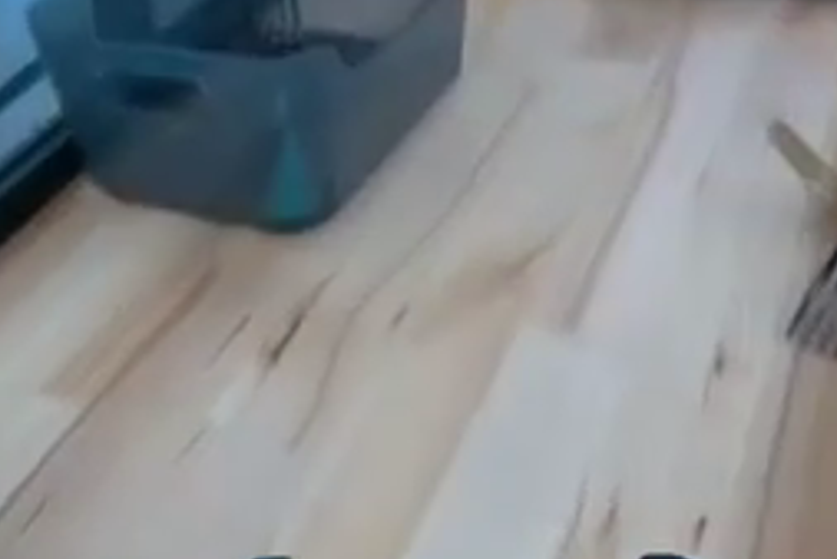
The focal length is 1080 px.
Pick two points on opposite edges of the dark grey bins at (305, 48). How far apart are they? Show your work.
Physical span ≈ 20.0 cm
Edge pixels: (30, 21), (458, 63)
Span in pixels = sqrt((458 - 30)^2 + (63 - 21)^2) = 430 px
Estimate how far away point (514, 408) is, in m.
0.37
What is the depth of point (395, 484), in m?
0.35
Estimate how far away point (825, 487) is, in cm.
33.1
